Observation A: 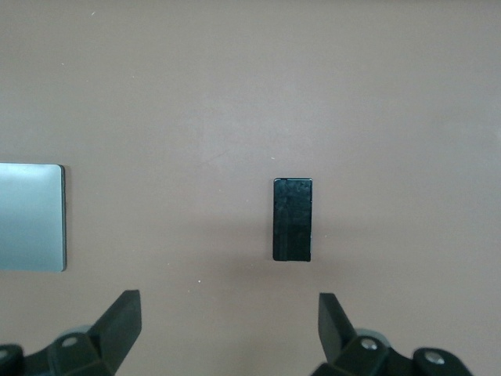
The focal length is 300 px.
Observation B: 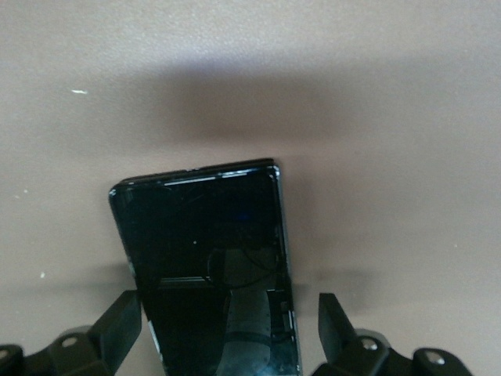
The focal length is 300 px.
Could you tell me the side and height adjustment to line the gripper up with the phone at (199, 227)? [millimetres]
left by 12, then up by 47

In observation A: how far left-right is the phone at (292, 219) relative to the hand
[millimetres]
right by 91

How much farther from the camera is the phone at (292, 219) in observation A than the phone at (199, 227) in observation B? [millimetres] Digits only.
440

